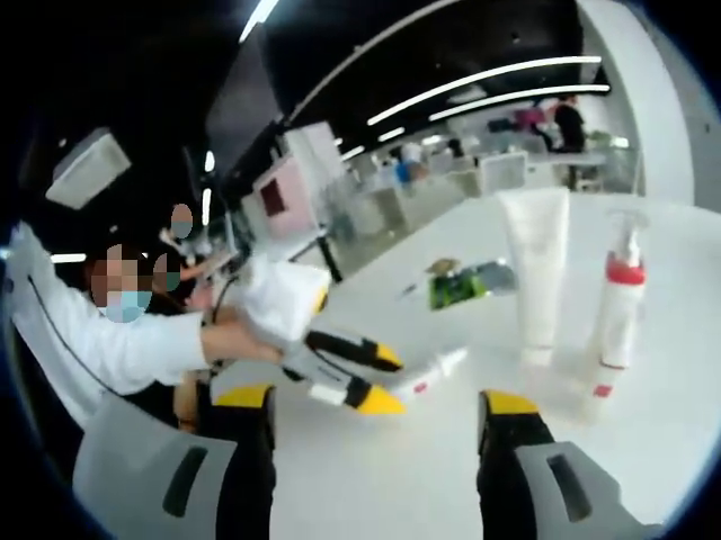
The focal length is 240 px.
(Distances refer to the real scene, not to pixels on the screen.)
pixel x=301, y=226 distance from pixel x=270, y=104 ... 37.3cm
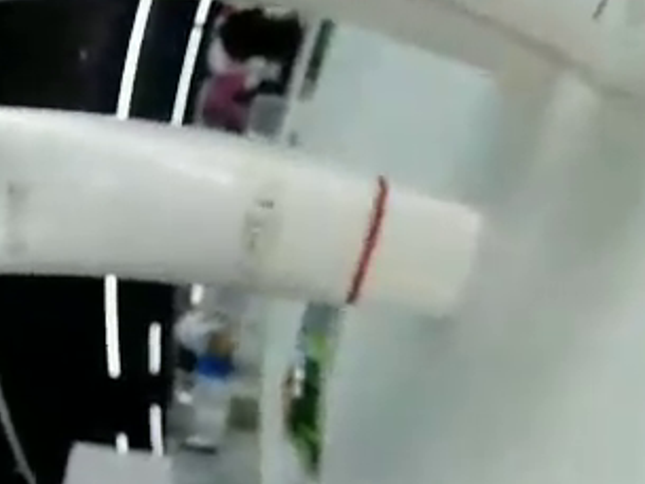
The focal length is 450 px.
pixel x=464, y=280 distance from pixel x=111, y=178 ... 10.9cm
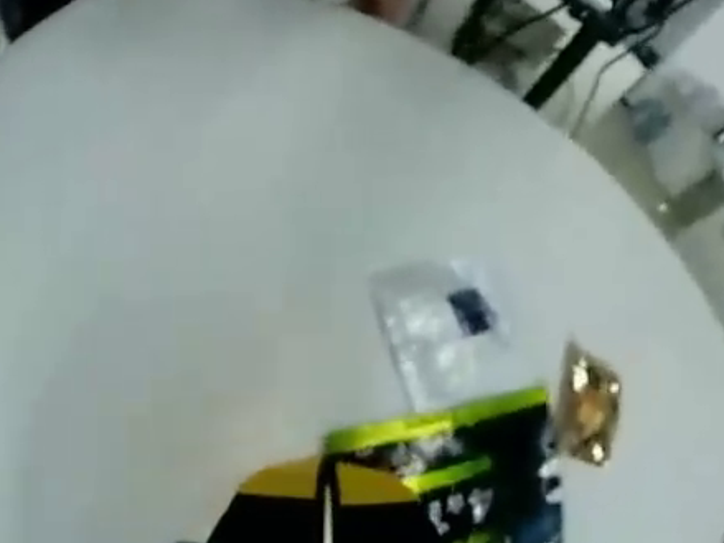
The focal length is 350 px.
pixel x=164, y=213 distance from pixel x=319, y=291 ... 7.7cm
